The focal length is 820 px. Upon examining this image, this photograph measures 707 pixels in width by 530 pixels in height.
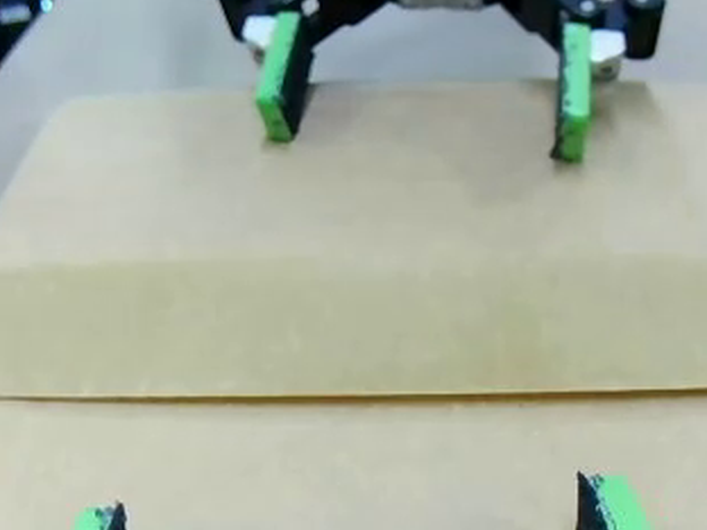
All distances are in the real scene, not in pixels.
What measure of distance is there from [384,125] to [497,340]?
0.095 meters

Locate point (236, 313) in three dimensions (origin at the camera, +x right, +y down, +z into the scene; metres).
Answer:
(-0.029, 0.012, 0.202)

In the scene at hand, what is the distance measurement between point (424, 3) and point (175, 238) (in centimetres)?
12.4

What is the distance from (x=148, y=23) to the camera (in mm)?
565

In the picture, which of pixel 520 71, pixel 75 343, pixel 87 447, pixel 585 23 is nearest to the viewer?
pixel 87 447

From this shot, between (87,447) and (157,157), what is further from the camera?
(157,157)

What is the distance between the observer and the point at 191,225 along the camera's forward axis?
22.8 centimetres

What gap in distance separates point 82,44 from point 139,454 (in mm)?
452

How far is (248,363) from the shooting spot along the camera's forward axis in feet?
0.621

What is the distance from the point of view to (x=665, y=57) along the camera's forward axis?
0.522 metres

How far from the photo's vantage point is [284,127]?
0.253m

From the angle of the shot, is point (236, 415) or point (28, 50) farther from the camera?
point (28, 50)

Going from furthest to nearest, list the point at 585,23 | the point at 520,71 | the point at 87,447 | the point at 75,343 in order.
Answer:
the point at 520,71 > the point at 585,23 > the point at 75,343 > the point at 87,447

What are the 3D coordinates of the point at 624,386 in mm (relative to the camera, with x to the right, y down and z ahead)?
(62, 27, 181)

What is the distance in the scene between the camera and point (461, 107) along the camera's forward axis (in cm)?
26.6

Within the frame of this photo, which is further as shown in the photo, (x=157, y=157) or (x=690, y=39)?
(x=690, y=39)

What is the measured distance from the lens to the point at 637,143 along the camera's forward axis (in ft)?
0.816

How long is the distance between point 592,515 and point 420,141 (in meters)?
0.151

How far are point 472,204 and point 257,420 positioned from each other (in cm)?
9.5

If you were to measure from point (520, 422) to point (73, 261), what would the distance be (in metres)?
0.129

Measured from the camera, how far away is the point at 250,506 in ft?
0.498

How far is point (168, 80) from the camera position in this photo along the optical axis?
1.655ft

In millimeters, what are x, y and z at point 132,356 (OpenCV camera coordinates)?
(-53, 22, 193)
